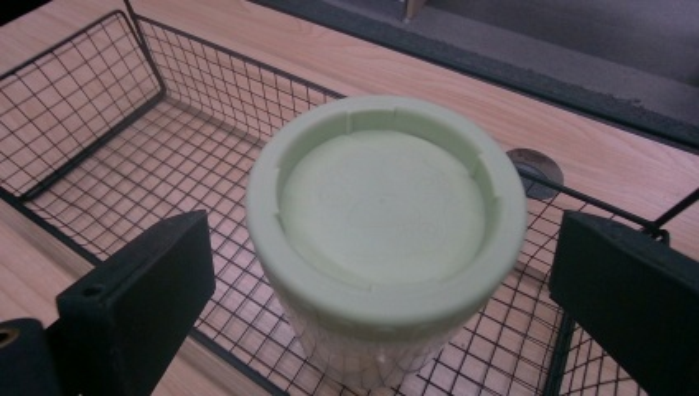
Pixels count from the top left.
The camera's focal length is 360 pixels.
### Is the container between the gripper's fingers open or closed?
It is closed, with its lid on.

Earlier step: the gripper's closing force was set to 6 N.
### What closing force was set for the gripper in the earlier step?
6 N

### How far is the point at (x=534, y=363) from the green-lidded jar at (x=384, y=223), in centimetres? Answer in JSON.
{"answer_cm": 15.8}

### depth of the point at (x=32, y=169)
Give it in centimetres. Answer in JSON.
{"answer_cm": 27.9}

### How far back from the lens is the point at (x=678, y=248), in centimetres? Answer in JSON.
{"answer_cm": 23.9}

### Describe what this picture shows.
A clear container with a pale green lid sits between two dark gripper fingers, over a black wire basket on a light wood-grain surface.

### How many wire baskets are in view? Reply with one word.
One

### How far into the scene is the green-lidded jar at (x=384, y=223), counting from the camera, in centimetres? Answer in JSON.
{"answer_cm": 10.6}

